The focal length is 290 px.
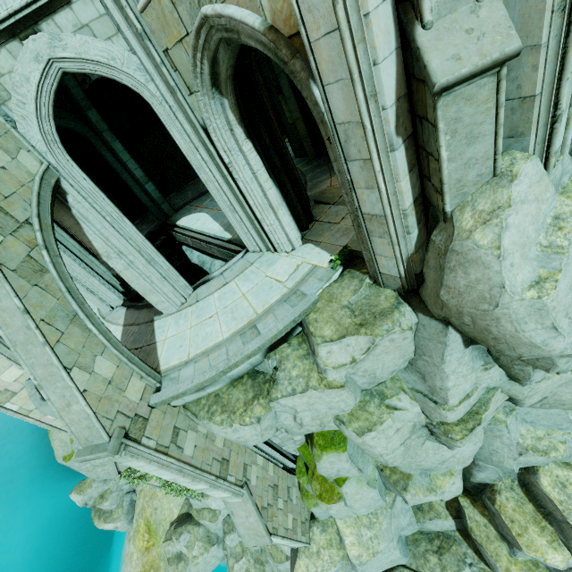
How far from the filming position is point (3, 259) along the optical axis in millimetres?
4699

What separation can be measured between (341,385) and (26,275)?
6128 mm

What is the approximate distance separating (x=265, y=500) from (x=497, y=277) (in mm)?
9780

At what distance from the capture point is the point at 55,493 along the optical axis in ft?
90.3

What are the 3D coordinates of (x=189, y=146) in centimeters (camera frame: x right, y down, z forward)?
(-231, -333, 681)

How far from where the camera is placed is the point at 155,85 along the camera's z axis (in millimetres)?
6012

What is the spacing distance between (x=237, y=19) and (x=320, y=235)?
5.11 m

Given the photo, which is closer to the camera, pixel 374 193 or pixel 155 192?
pixel 374 193

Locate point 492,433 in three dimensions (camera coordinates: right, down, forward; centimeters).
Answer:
(569, 407, 787)

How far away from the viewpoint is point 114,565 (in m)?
19.7

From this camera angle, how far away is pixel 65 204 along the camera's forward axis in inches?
249

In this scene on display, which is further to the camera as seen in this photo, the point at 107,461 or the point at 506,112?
the point at 107,461

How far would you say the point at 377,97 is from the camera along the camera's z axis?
341 cm

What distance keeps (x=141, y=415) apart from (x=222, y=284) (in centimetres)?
391

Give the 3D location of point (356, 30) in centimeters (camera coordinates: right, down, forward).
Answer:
(74, -270, 303)

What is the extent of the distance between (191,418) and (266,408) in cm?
252

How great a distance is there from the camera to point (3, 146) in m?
5.27

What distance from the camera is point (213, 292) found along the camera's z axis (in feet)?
27.9

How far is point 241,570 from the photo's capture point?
1521cm

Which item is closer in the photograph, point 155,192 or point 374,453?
point 374,453

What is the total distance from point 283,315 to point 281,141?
4.93 meters

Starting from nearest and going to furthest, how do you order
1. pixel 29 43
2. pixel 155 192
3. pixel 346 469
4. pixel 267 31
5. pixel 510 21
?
1. pixel 510 21
2. pixel 267 31
3. pixel 29 43
4. pixel 346 469
5. pixel 155 192

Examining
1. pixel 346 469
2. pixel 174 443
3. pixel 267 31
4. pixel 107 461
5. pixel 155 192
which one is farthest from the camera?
pixel 107 461
